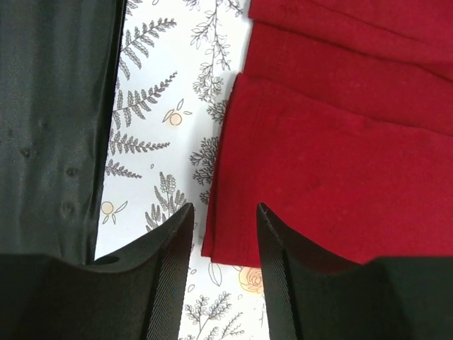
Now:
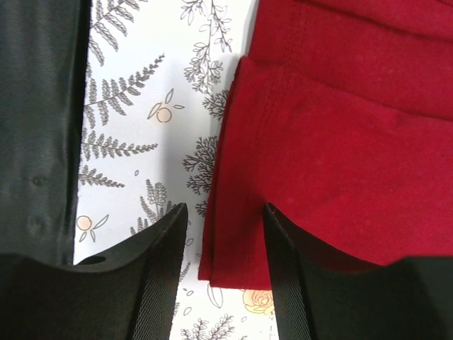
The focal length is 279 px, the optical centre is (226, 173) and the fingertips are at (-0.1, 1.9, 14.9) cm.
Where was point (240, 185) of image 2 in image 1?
[236, 177]
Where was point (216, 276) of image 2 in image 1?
[216, 254]
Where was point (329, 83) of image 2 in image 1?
[307, 94]
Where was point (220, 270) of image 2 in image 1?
[220, 249]
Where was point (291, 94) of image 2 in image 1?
[277, 103]
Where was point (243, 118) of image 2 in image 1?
[238, 122]
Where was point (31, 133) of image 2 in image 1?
[68, 132]
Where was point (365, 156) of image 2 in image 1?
[340, 154]
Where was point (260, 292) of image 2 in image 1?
[254, 272]
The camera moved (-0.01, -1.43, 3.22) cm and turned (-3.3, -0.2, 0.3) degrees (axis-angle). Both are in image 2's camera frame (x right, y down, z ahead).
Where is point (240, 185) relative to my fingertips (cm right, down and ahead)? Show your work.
Same point in image 1: (236, 177)
Lens distortion: small
With the camera's turn undone = (236, 177) rotated by (3.3, 0.2, -0.3) degrees = (237, 161)
Disparity in y = 161 - 185 = -24 px
Pixels from centre = 161 - 173 = -12 px
Depth = (focal length × move down - pixels from centre × move ahead) / disparity = (279 × (-1.43) - (-12) × 3.22) / (-24) = (-398.97 - (-38.64)) / (-24) = -360.33 / (-24) = 15.0 cm
Right of the camera = (x - centre x) × depth / focal length = (240 - 226) × 15.0 / 279 = 0.8 cm
Down from the camera = (y - centre y) × depth / focal length = (185 - 173) × 15.0 / 279 = 0.6 cm
From the fingertips = (right, down, depth) - fingertips = (0.8, 0.6, 15.0) - (-0.1, 1.9, 14.9) = (0.9, -1.3, 0.1) cm
Between the fingers? maybe
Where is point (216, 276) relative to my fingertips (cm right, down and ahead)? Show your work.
Same point in image 1: (216, 254)
Lens distortion: small
With the camera's turn undone = (216, 254) rotated by (3.3, 0.2, -0.3) degrees = (217, 237)
Disparity in y = 237 - 276 = -39 px
Pixels from centre = 237 - 173 = 64 px
Depth = (focal length × move down - pixels from centre × move ahead) / disparity = (279 × (-1.43) - 64 × 3.22) / (-39) = (-398.97 - 206.08) / (-39) = -605.05 / (-39) = 15.5 cm
Right of the camera = (x - centre x) × depth / focal length = (216 - 226) × 15.5 / 279 = -0.6 cm
Down from the camera = (y - centre y) × depth / focal length = (276 - 173) × 15.5 / 279 = 5.7 cm
From the fingertips = (right, down, depth) - fingertips = (-0.6, 5.7, 15.5) - (-0.1, 1.9, 14.9) = (-0.5, 3.8, 0.6) cm
Between the fingers? no
